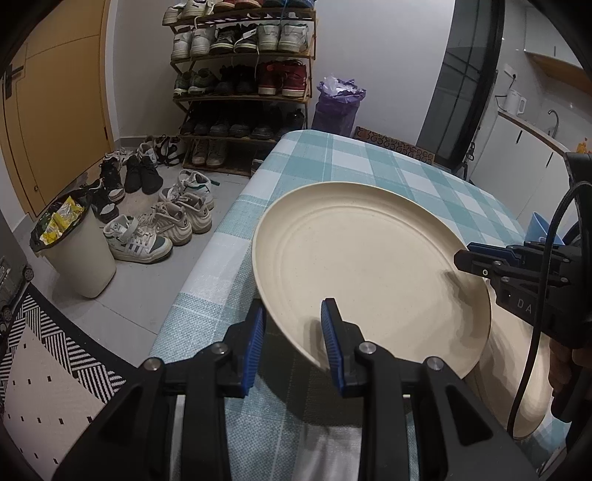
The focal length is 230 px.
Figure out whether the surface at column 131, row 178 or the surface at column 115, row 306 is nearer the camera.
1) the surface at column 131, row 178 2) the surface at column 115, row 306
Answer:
2
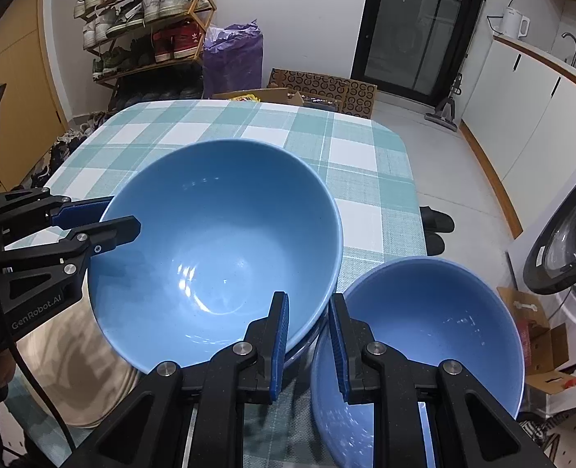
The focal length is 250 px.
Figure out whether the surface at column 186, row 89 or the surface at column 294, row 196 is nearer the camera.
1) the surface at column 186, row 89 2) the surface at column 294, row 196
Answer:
2
